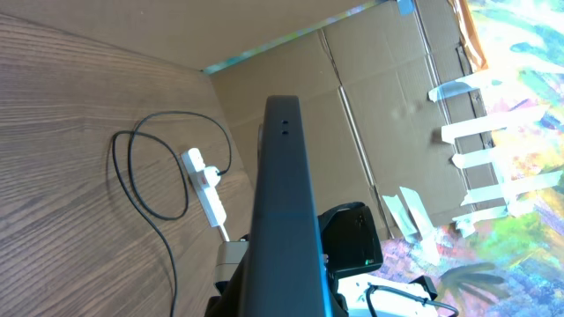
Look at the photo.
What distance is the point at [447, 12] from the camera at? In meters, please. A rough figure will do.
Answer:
~0.93 meters
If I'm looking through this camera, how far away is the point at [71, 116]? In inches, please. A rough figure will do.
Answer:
~17 inches
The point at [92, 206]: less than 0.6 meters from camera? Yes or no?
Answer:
Yes
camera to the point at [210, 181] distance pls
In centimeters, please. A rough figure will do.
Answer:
~70 centimeters
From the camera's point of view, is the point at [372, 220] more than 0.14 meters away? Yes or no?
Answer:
Yes
